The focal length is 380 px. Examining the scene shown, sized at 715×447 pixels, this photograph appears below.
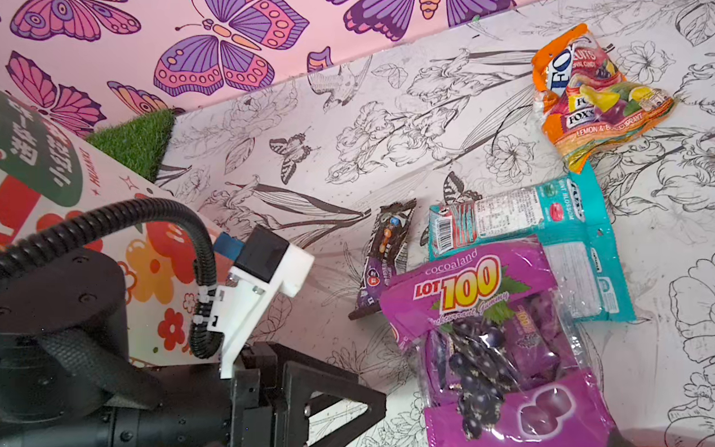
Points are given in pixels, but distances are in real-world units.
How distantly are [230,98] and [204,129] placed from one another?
0.094m

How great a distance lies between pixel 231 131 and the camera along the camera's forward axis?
65.3cm

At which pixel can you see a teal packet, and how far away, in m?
(580,246), 0.294 m

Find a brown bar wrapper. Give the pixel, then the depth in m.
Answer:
(387, 258), 0.383 m

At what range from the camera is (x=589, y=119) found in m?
0.326

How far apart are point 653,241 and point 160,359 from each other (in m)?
0.445

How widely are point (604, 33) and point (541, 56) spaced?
0.123 m

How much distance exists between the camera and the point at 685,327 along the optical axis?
0.256m

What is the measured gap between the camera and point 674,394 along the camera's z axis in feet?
0.787

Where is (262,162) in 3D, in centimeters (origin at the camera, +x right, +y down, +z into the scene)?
(-13.0, -7.9, 57.8)

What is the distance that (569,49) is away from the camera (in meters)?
0.373

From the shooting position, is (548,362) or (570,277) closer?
(548,362)

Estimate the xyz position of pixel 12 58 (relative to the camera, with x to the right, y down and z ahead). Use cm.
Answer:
(-55.6, -24.8, 73.8)

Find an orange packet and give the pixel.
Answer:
[598,100]

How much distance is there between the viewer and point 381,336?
366 millimetres

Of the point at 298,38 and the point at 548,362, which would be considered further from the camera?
the point at 298,38

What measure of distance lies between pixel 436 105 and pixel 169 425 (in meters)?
0.420

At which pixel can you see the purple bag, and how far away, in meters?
[498, 386], 0.232 meters

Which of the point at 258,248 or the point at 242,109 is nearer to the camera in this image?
the point at 258,248

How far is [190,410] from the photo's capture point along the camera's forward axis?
0.220 m

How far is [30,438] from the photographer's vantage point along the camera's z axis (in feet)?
0.663
